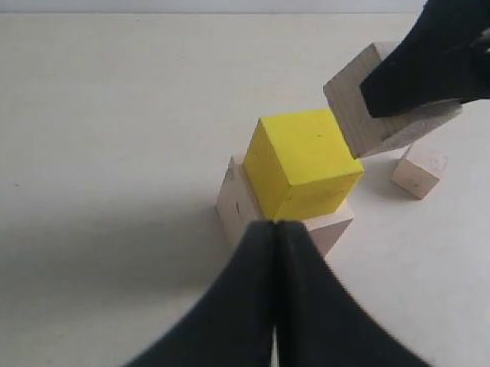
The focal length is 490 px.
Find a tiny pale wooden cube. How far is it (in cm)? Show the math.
Position in the image: (420, 169)
Edge pixels: (407, 190), (432, 150)
Apparent size = √((432 − 407)² + (190 − 150)²) = 47 px
Physical size ≈ 5.0 cm
Distance = focal length × physical size / apparent size = 490 × 5.0 / 47 = 52.1 cm
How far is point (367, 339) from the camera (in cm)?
7.0
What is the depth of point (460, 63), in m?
0.216
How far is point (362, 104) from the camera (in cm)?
27.4
